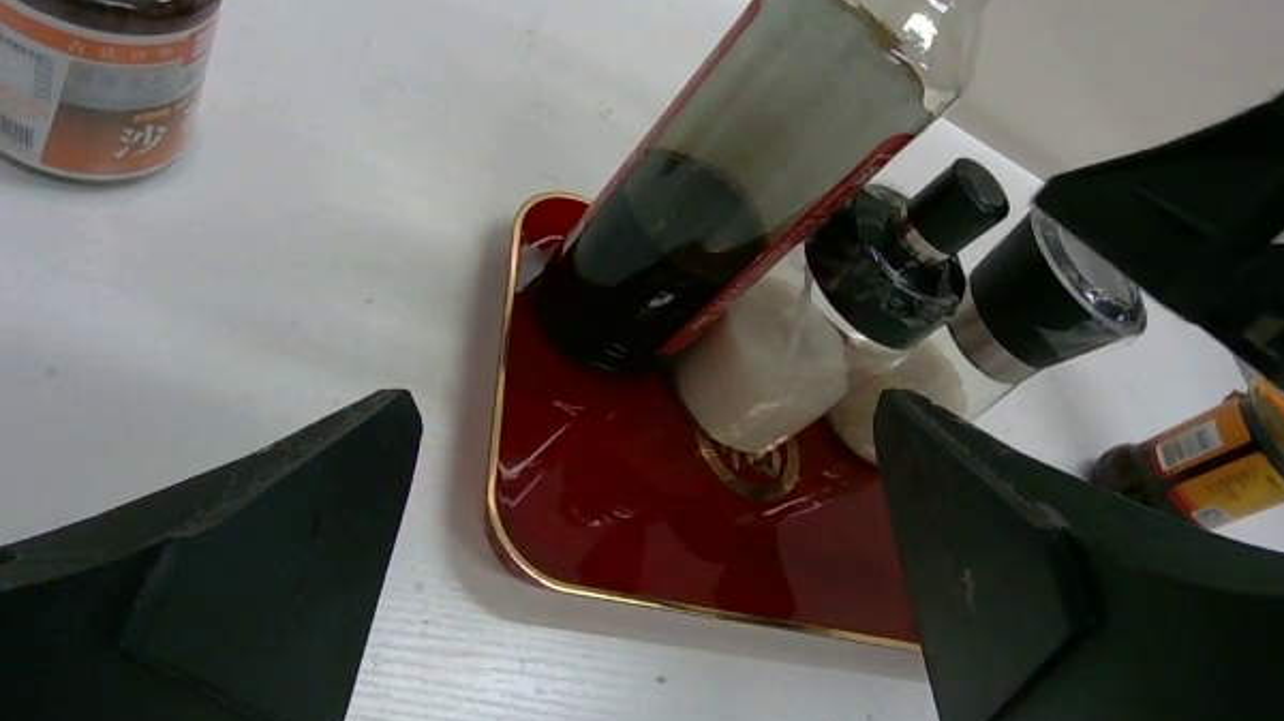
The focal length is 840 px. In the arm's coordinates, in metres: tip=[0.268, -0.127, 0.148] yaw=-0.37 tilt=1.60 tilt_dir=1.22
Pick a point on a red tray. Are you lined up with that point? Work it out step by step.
Red tray: pixel (615, 501)
Spot straight below the gripper: (382, 640)
Error right in the image ≈ 0.069 m
Error up in the image ≈ 0.062 m
Image right, in the arm's axes = (cos(yaw), sin(yaw)) = (cos(-0.37), sin(-0.37)) = (0.932, -0.362)
Image up, in the arm's axes = (-sin(yaw), cos(yaw)) = (0.362, 0.932)
Move = error right × image right + error up × image up = 0.069 × (0.932, -0.362) + 0.062 × (0.362, 0.932) = (0.087, 0.033) m
Goal = tip + move = (0.268, -0.127) + (0.087, 0.033) = (0.355, -0.094) m
Distance to move = √(0.087² + 0.033²) = 0.093 m
Lined up (within 0.02 m)? 0.093 ≥ 0.02, so no
